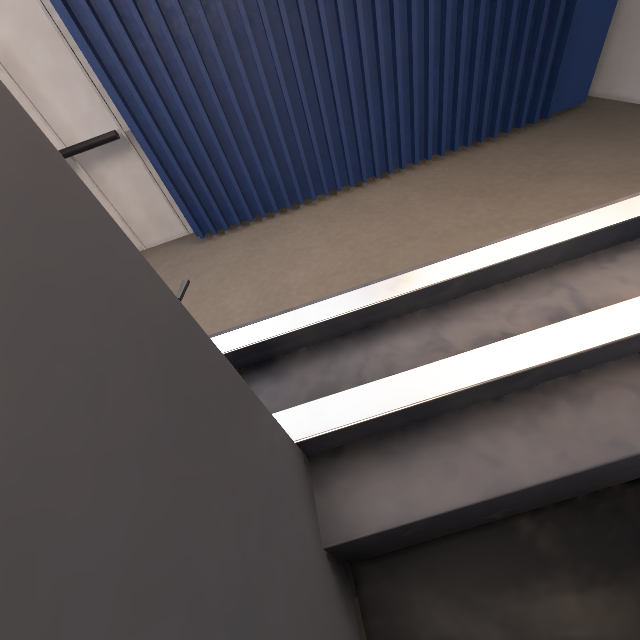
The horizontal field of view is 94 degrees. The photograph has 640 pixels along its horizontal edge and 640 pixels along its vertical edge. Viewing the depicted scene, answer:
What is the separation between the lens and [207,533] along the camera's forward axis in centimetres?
8.4

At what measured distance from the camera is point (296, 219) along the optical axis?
2625 mm

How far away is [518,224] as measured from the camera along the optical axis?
1834 millimetres

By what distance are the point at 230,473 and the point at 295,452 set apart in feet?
0.341

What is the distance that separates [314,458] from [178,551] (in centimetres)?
17.4

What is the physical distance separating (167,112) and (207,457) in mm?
2667

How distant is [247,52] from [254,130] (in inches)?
17.69

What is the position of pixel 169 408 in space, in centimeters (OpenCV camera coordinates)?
(-4.3, 2.5, 8.5)

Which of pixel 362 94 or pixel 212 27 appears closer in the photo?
pixel 212 27

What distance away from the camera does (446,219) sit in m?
2.059

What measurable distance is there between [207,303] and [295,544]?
83.20 inches

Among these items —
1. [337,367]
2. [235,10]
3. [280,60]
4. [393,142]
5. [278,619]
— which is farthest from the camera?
[393,142]

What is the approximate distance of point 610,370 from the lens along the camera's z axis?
8.78 inches

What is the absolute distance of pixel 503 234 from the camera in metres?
1.806

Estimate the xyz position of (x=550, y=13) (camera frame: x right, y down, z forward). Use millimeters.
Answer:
(1683, -2238, 2171)

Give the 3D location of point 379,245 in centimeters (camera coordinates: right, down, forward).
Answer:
(41.0, -51.4, 205.0)

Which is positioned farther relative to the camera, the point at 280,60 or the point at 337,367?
the point at 280,60

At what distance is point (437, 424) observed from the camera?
22.8 cm

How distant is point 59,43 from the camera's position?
1.971 m

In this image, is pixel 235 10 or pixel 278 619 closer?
pixel 278 619

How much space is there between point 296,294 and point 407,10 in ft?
6.754

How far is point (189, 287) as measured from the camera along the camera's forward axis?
90.71 inches

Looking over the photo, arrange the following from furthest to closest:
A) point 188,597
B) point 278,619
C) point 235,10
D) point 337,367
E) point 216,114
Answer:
1. point 216,114
2. point 235,10
3. point 337,367
4. point 278,619
5. point 188,597
